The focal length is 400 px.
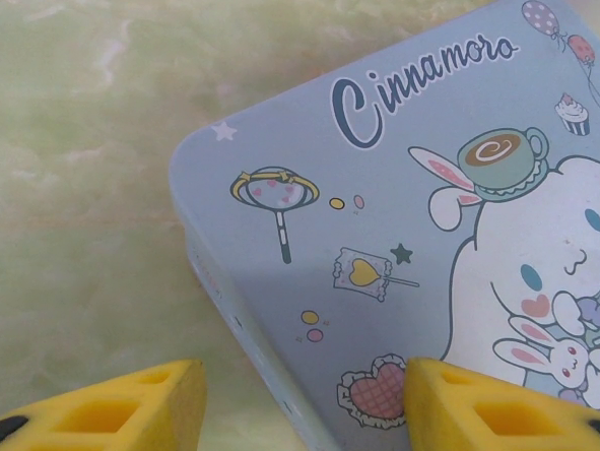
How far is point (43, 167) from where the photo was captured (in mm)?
165

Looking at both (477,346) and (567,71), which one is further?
(567,71)

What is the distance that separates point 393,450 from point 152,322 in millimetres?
102

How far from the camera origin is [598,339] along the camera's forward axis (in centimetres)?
11.2

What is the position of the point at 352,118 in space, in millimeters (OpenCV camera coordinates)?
(16, -32, 118)

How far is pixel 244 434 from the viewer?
148 mm

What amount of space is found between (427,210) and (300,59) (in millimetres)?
140

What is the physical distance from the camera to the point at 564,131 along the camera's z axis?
138 mm

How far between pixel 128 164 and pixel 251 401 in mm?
112

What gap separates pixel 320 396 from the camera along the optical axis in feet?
0.294

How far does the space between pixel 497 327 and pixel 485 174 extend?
47mm

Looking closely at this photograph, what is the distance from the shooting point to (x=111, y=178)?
0.557 ft

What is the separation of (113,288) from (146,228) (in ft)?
0.091

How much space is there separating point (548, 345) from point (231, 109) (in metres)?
0.162

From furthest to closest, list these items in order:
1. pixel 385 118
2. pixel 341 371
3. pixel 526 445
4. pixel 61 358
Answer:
1. pixel 61 358
2. pixel 385 118
3. pixel 341 371
4. pixel 526 445

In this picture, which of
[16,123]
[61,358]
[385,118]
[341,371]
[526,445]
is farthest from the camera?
[16,123]

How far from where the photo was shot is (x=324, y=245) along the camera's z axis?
10.2cm

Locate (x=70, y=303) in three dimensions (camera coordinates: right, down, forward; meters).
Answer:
(-0.087, 0.029, 0.149)

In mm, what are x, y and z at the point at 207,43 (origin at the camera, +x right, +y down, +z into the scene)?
(-48, -94, 206)

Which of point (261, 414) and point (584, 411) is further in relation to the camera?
point (261, 414)

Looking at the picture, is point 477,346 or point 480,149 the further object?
point 480,149

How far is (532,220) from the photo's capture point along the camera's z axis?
122 mm

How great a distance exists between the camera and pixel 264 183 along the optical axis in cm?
10.5
